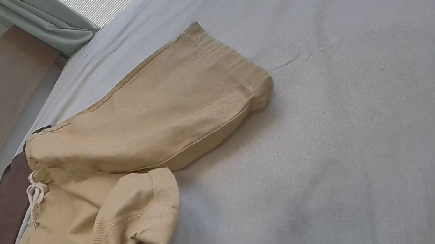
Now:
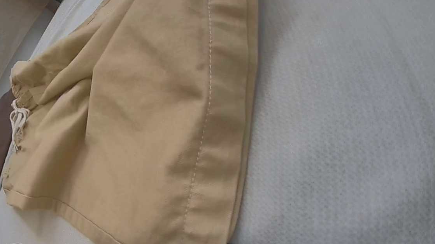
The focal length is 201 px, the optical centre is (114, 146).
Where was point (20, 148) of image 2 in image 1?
[38, 224]
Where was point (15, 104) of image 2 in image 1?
[31, 178]
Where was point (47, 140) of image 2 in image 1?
[80, 241]
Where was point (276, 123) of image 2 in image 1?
out of view
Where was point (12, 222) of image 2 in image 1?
out of view
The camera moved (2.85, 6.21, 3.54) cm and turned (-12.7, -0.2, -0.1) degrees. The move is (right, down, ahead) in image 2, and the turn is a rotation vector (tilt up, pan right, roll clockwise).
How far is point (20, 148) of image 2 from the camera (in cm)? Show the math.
Match in image 1: (38, 224)
Lens distortion: too large to triangulate
Depth by eye ≈ 35.0 cm
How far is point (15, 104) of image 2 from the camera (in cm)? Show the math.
Match in image 1: (31, 178)
Lens distortion: too large to triangulate
Depth by eye ≈ 38.6 cm
